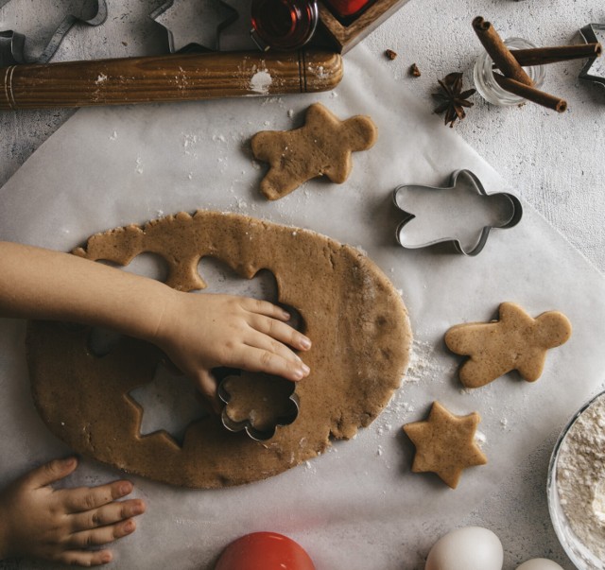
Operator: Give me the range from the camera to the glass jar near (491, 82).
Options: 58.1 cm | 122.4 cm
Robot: 58.1 cm
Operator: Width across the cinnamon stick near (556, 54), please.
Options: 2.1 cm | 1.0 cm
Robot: 1.0 cm
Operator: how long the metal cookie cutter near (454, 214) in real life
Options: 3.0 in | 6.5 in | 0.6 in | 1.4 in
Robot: 3.0 in
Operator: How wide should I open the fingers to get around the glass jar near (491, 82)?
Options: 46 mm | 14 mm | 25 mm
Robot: 46 mm
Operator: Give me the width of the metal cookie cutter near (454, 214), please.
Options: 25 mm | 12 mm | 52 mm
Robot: 52 mm
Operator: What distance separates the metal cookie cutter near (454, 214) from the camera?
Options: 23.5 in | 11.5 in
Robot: 23.5 in
